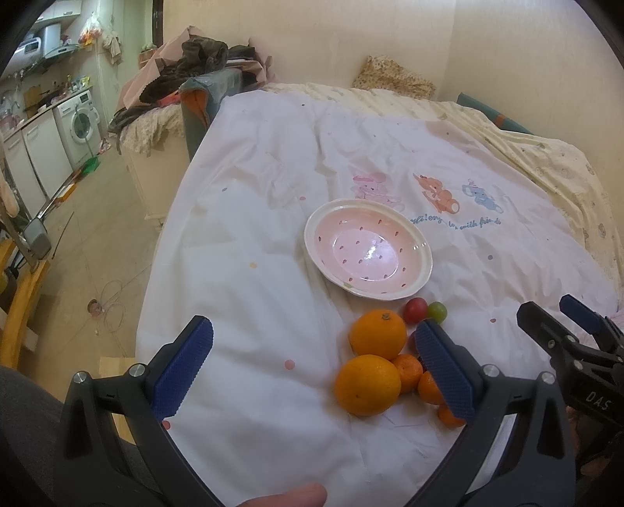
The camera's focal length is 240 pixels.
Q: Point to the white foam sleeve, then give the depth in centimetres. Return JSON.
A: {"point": null, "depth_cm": null}
Q: Point to the pink strawberry-pattern plate. Return JSON.
A: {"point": [369, 252]}
Q: Locate any oranges and estimate the distance from the camera (centimetres). Return JSON.
A: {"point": [367, 384], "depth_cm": 18}
Q: Quick one: depth of the spot at pixel (326, 328)? Report lengths in centimetres. Roughly is fine. Return JSON.
A: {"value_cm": 26}
Q: What's the depth to the spot at pixel (270, 247)? Report lengths in centimetres. Roughly is fine. Return JSON.
A: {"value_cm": 32}
